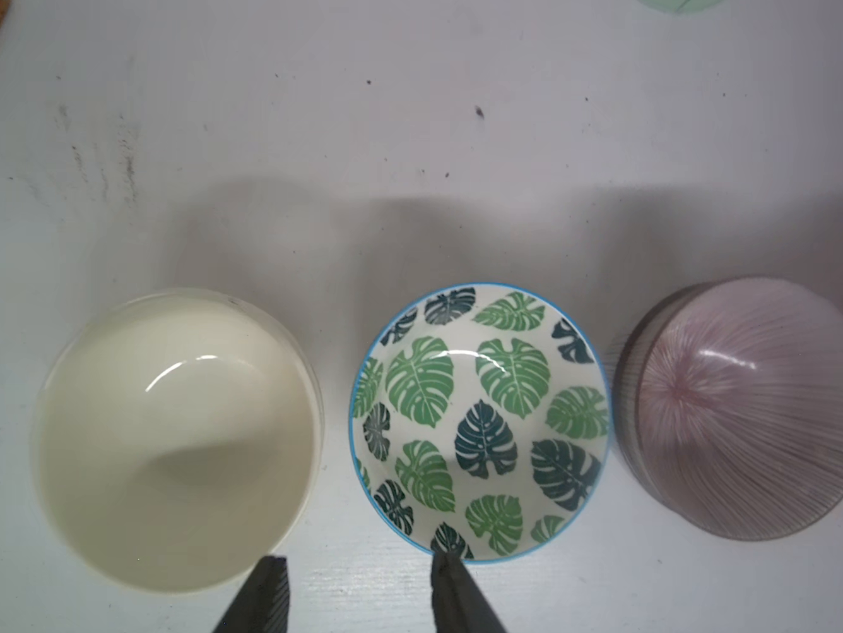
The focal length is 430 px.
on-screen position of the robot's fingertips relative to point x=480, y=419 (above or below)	below
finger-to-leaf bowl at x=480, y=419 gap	159 mm
